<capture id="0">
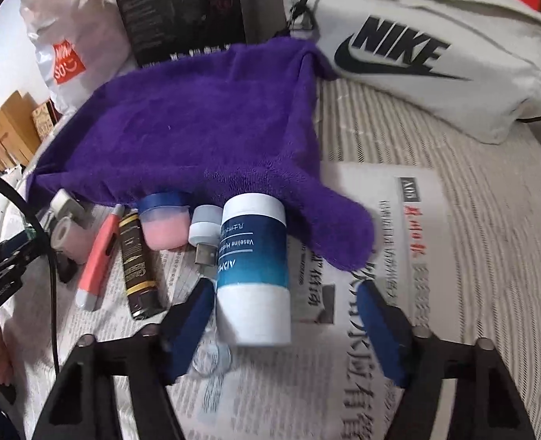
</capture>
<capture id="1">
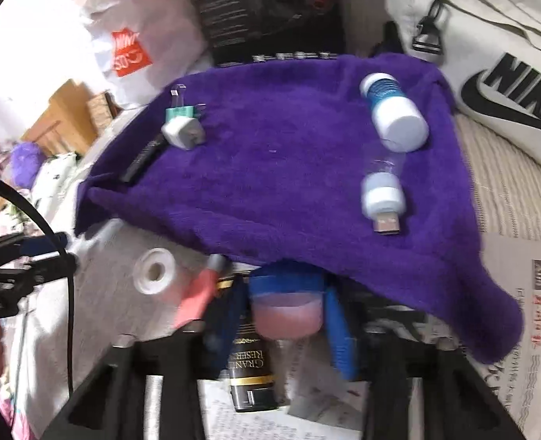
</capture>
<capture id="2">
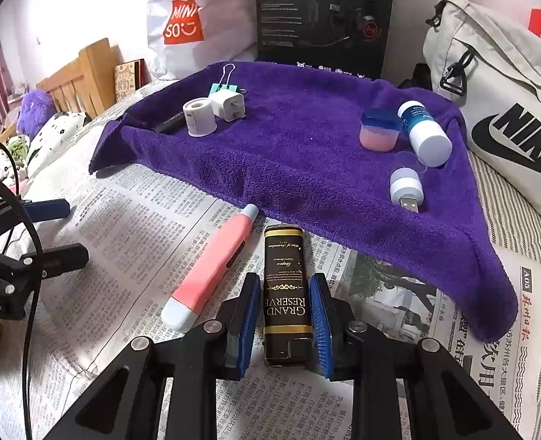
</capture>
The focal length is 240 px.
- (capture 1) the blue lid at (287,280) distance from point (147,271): 0.083 meters
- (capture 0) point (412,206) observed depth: 0.140 meters
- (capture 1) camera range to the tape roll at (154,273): 0.128 meters
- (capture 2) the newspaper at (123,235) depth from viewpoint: 0.154 meters
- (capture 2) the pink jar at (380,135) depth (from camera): 0.180 meters
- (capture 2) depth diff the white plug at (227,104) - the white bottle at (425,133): 0.059 meters
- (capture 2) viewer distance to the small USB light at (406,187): 0.136 meters
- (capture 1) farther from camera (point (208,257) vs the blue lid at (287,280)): point (208,257)
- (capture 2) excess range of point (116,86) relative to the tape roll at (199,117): 0.435 meters
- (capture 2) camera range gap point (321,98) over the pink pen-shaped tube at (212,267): 0.139 meters
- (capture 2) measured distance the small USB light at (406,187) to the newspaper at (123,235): 0.199 meters
